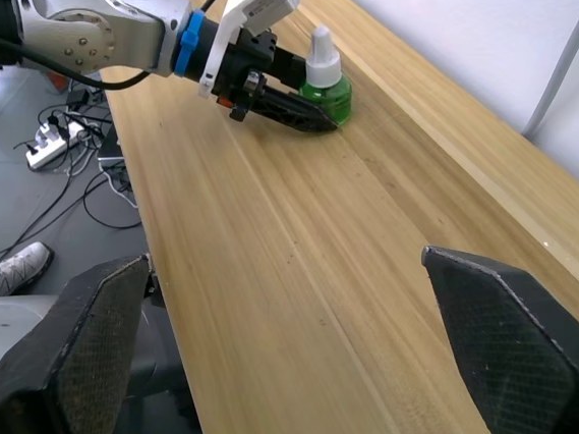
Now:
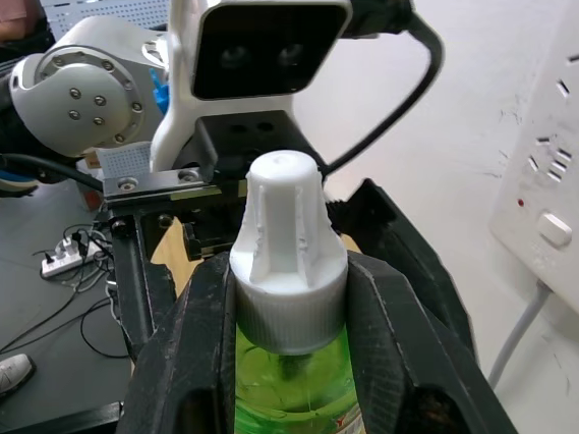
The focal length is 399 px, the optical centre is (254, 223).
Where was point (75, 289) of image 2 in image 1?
[69, 174]
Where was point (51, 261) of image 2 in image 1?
[35, 152]
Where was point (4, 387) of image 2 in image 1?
[29, 274]
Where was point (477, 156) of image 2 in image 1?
out of view
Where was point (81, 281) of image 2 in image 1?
[73, 165]
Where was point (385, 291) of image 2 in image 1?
on the gripper
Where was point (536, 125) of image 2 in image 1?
out of view
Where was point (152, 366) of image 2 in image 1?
on the gripper
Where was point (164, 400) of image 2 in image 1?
on the gripper
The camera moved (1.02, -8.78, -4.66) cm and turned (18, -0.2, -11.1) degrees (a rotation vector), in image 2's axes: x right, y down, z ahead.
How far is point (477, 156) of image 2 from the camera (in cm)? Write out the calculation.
Same point in image 1: out of view, so can't triangulate
Depth by eye ≈ 30.8 cm
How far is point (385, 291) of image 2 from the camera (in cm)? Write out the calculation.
Same point in image 1: it moves with the camera, so can't triangulate
Depth by eye ≈ 7.4 cm
